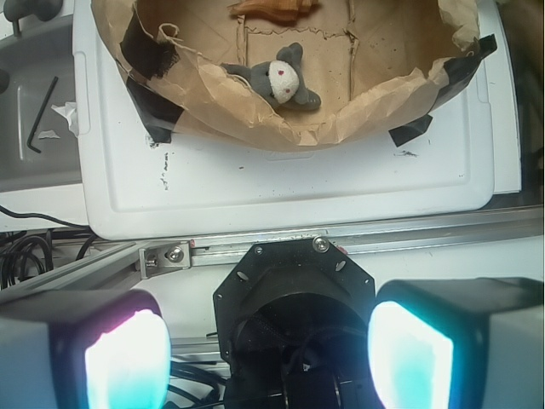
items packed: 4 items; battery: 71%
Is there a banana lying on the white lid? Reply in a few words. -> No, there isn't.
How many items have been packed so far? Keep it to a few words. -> 4 items
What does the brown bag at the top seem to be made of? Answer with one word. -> Paper
Not the pixel distance, the real one: how far is pixel (317, 14) from the spot at pixel (281, 81)? Reply in plain English. -> 9.5 cm or so.
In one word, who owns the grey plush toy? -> Unknown
Roughly how far is pixel (359, 52) from pixel (310, 73) in the actual scene? Reply in plain English. -> Just about 5.1 cm.
Find the depth of the spot at pixel (281, 81). Reply in plain English. -> Approximately 22.7 cm.
